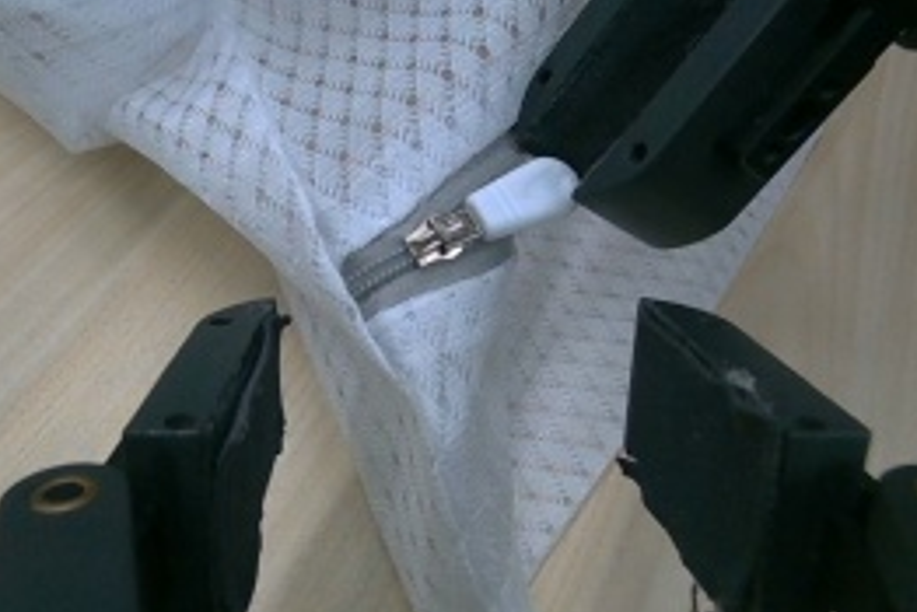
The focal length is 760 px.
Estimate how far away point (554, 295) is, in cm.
17.6
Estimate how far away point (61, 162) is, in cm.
17.9
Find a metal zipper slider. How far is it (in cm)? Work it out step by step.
Pixel: (523, 201)
Edges: (414, 254), (573, 175)
Apparent span = sqrt((573 - 414)^2 + (254 - 175)^2) = 178 px
True span ≈ 2.9 cm
Depth = focal length * true span / apparent span = 760 * 2.9 / 178 = 12.4 cm
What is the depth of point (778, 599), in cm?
6.9
